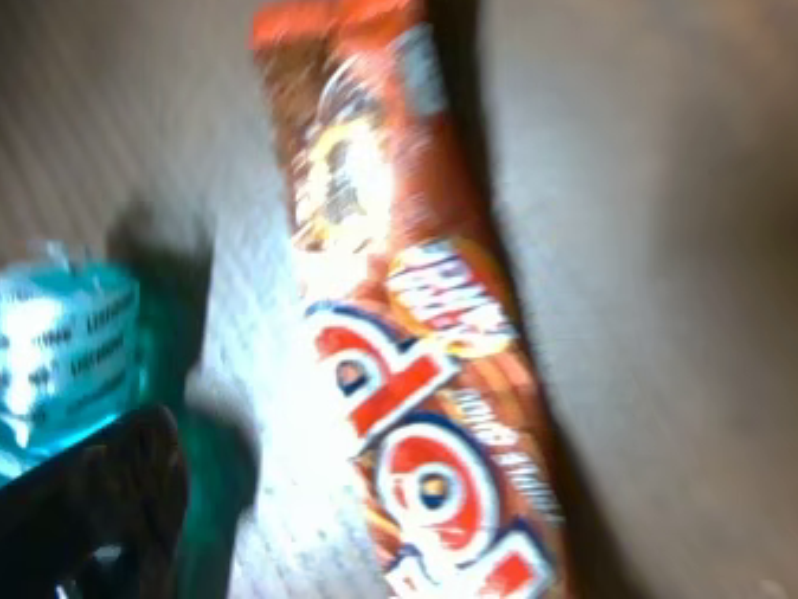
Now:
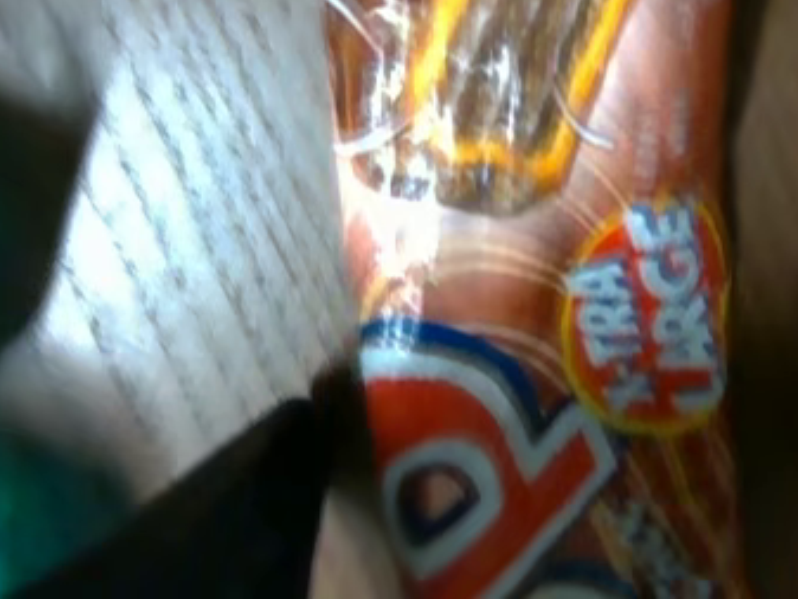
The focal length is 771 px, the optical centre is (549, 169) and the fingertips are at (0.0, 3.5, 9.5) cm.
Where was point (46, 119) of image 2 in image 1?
[195, 262]
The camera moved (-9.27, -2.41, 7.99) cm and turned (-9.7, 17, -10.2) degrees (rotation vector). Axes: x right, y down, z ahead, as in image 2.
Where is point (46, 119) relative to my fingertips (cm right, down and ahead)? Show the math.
In image 1: (195, 262)
Lens distortion: small
With the camera's turn undone = (195, 262) rotated by (9.7, -17, 10.2) degrees = (-138, 35)
Parallax in x = -138 − 46 = -184 px
Pixels from centre = -138 − 549 = -687 px
Depth = (focal length × move right − pixels from centre × move ahead) ÷ parallax = (771 × (-9.27) − (-687) × 7.99) ÷ (-184) = (-7147.17 − (-5489.13)) ÷ (-184) = -1658.04 ÷ (-184) = 9.0 cm
Right of the camera = (x − centre x) × depth ÷ focal length = (46 − 549) × 9.0 ÷ 771 = -5.9 cm
Down from the camera = (y − centre y) × depth ÷ focal length = (119 − 169) × 9.0 ÷ 771 = -0.6 cm
Offset = (right, down, depth) − fingertips = (-5.9, -0.6, 9.0) − (0.0, 3.5, 9.5) = (-5.9, -4.1, -0.5) cm
Would closing now pinch that exact spot? no
